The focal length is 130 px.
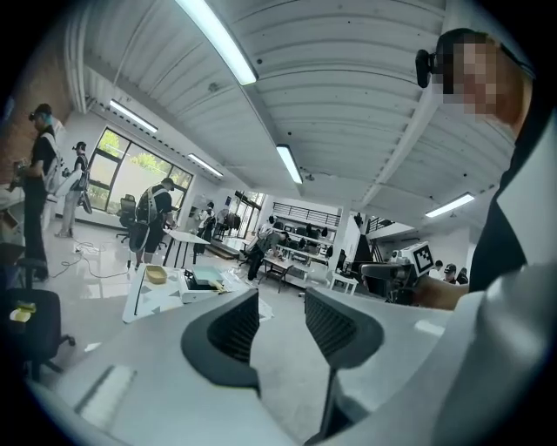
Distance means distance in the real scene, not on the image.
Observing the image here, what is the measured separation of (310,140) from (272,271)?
3038 mm

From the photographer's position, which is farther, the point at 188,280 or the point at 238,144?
the point at 238,144

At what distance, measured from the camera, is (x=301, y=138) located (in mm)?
1942

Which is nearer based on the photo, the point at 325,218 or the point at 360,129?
the point at 360,129

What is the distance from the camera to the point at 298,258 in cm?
399.5

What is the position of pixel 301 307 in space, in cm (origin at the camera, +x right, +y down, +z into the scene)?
(42.0, 164.6, 237.4)

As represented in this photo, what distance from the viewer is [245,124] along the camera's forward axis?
6.167ft

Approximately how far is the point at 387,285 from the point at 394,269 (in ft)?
0.172

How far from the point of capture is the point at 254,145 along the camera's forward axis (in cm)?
244.5

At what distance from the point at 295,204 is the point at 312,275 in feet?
9.529

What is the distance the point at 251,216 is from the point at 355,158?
157.21 inches

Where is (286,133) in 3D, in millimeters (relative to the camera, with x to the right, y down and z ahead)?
(102, -1506, 1912)

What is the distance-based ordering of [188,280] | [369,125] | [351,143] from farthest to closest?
[351,143] > [369,125] > [188,280]

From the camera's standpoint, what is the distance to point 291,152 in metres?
1.877

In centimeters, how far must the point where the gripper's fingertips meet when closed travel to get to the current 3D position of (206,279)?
76.7

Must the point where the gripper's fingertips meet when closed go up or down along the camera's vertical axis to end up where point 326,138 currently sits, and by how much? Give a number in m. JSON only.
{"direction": "up", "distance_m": 1.395}

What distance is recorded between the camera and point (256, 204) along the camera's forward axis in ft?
16.603

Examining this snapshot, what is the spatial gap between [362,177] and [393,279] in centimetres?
280.9

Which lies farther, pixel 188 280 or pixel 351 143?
pixel 351 143

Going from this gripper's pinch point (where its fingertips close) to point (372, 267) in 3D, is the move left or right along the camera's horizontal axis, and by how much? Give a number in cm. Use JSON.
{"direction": "right", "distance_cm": 19.2}

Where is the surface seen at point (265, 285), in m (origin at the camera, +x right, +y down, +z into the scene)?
(-0.371, 1.439, 2.966)

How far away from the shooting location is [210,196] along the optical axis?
15.520 ft

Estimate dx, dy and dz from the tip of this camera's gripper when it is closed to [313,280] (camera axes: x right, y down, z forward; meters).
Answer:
(0.750, 1.226, 2.721)

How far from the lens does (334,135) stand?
5.403 feet

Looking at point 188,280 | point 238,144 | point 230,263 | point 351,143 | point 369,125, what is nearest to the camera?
point 188,280

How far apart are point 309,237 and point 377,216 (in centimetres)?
208.7

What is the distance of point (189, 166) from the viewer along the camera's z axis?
13.027 ft
